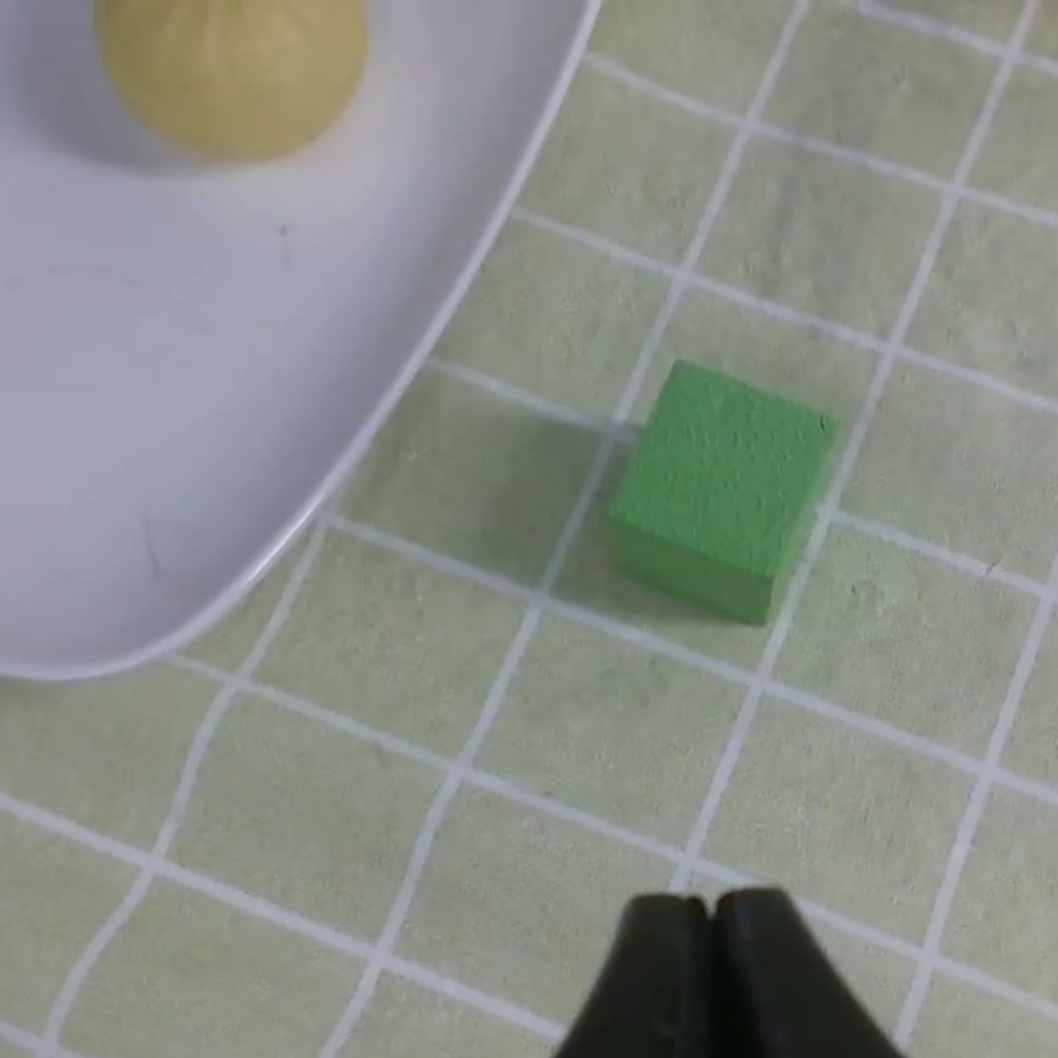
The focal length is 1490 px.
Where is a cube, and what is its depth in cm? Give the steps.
Location: (726, 487)
Opposite edges: (675, 596), (759, 388)
Size in the image = √((759 − 675)² + (596 − 388)²) = 224 px
Physical size ≈ 4.4 cm
Depth = focal length × physical size ÷ size in the image = 1490 × 4.4 ÷ 224 = 29.3 cm
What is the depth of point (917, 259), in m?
0.328
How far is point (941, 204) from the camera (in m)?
0.332
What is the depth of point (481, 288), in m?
0.327
